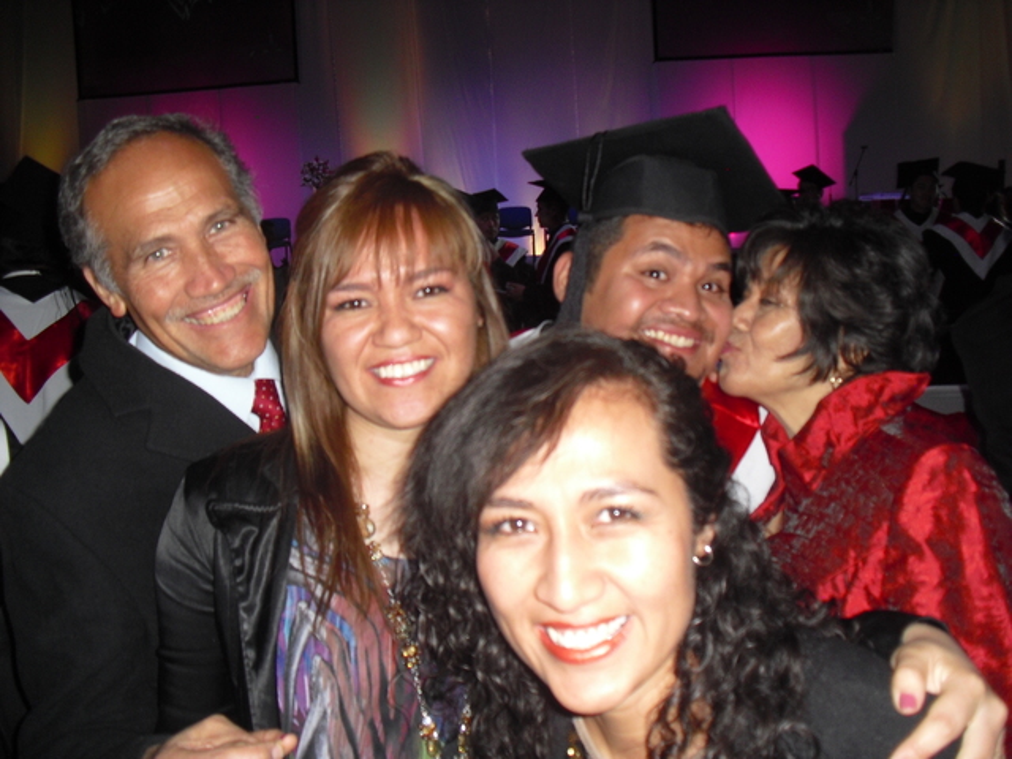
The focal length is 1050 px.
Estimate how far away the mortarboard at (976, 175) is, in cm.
581.5
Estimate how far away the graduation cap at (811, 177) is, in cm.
802.5
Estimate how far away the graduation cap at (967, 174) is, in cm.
581.5
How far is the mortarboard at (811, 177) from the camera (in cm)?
802.5
